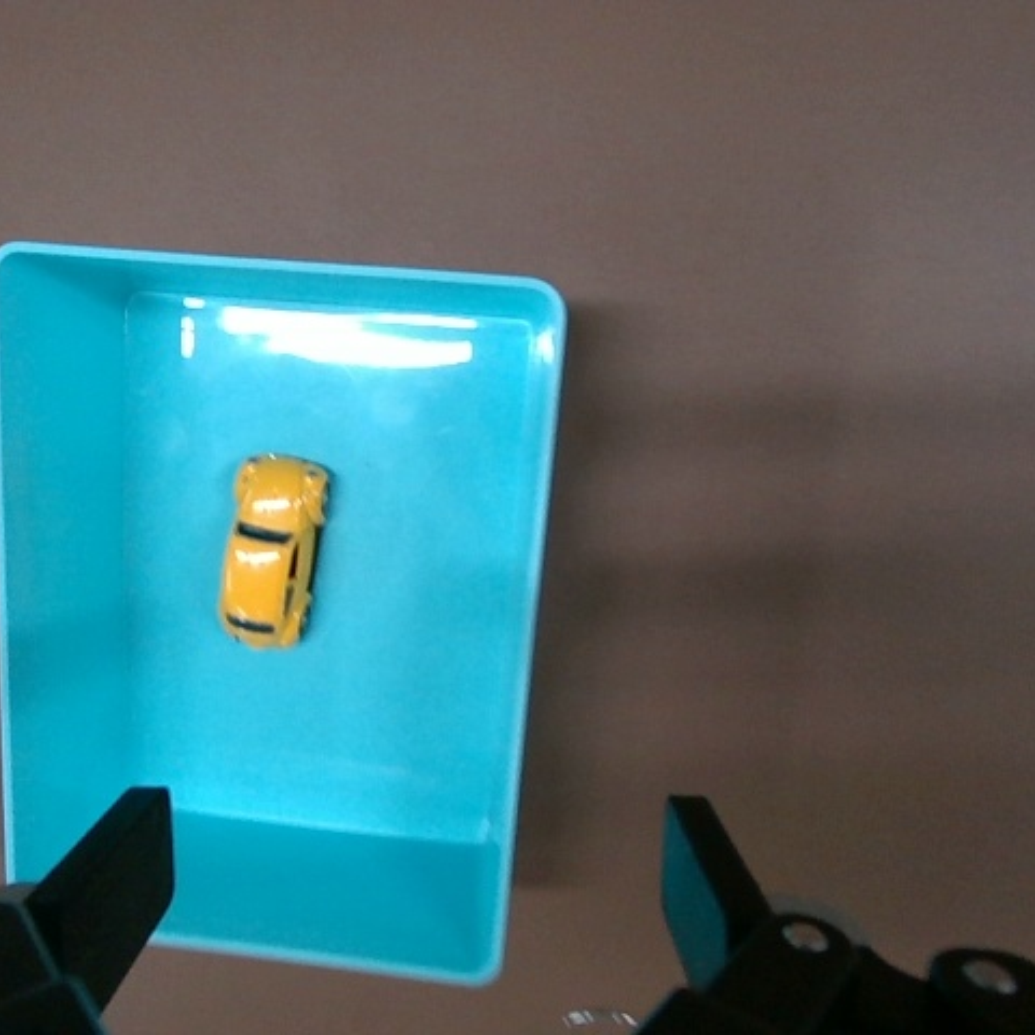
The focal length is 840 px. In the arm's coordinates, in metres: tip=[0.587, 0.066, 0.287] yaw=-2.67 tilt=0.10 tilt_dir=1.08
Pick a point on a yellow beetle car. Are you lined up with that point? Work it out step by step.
Yellow beetle car: at (270, 553)
Where the gripper would land: (497, 565)
Error right in the image ≈ -0.115 m
Error up in the image ≈ 0.012 m
Image right, in the arm's axes = (cos(yaw), sin(yaw)) = (cos(-2.67), sin(-2.67)) = (-0.891, -0.454)
Image up, in the arm's axes = (-sin(yaw), cos(yaw)) = (0.454, -0.891)
Move = error right × image right + error up × image up = -0.115 × (-0.891, -0.454) + 0.012 × (0.454, -0.891) = (0.108, 0.042) m
New position = tip + move = (0.587, 0.066) + (0.108, 0.042) = (0.695, 0.108) m
Length of the move = √(0.108² + 0.042²) = 0.116 m
Lined up (within 0.02 m)? 0.116 ≥ 0.02, so no
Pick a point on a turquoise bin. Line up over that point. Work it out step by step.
Turquoise bin: at (54, 647)
Where the gripper would land: (497, 565)
Error right in the image ≈ -0.213 m
Error up in the image ≈ -0.028 m
Image right, in the arm's axes = (cos(yaw), sin(yaw)) = (cos(-2.67), sin(-2.67)) = (-0.891, -0.454)
Image up, in the arm's axes = (-sin(yaw), cos(yaw)) = (0.454, -0.891)
Move = error right × image right + error up × image up = -0.213 × (-0.891, -0.454) + (-0.028) × (0.454, -0.891) = (0.177, 0.122) m
New position = tip + move = (0.587, 0.066) + (0.177, 0.122) = (0.764, 0.188) m
Length of the move = √(0.177² + 0.122²) = 0.215 m
Lined up before moving (within 0.02 m)? 0.215 ≥ 0.02, so no
